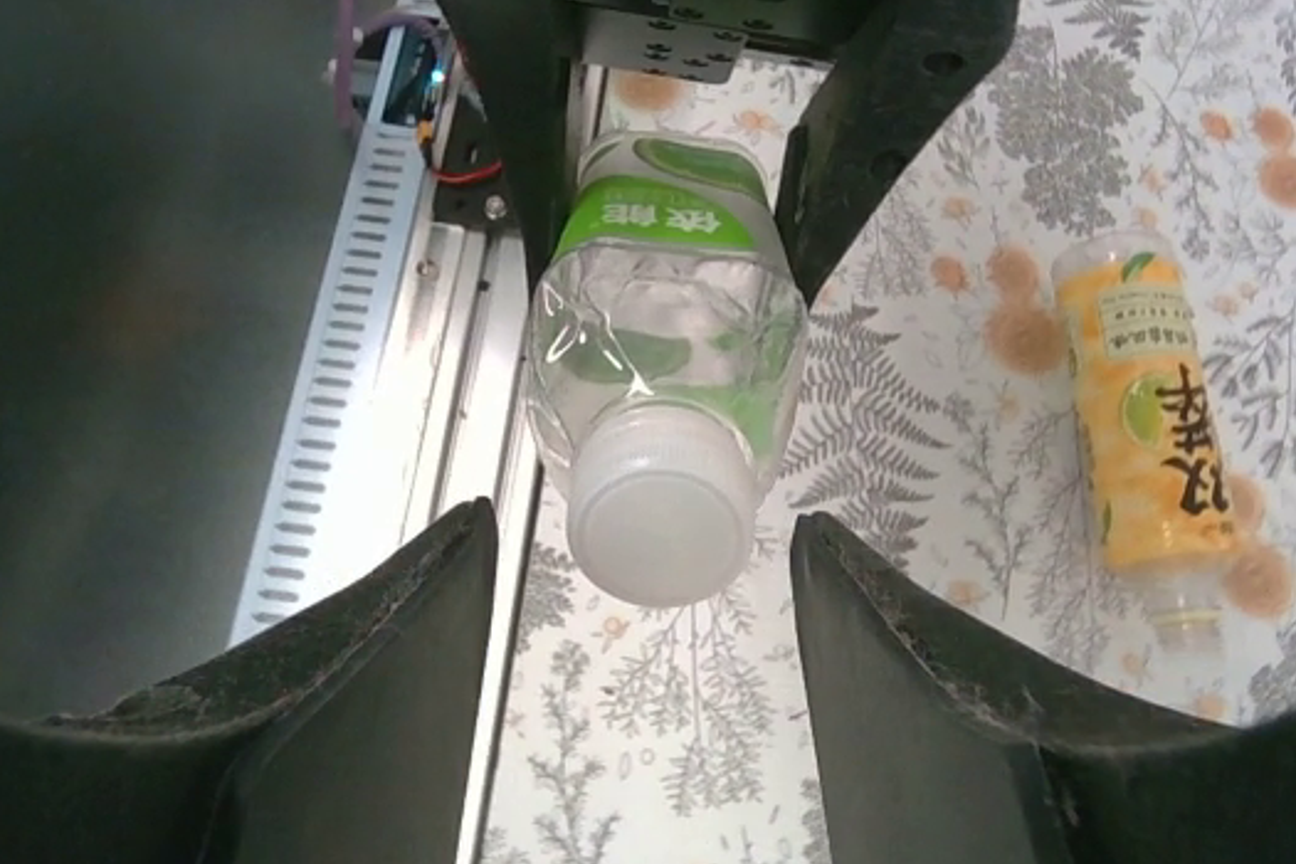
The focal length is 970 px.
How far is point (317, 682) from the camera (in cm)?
8.1
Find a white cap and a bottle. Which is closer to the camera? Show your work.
White cap: pixel (662, 507), depth ≈ 15.7 cm
Bottle: pixel (667, 317), depth ≈ 18.7 cm
Depths: 15.7 < 18.7
Closer to the camera: white cap
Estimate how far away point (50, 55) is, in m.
0.557
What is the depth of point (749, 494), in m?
0.166
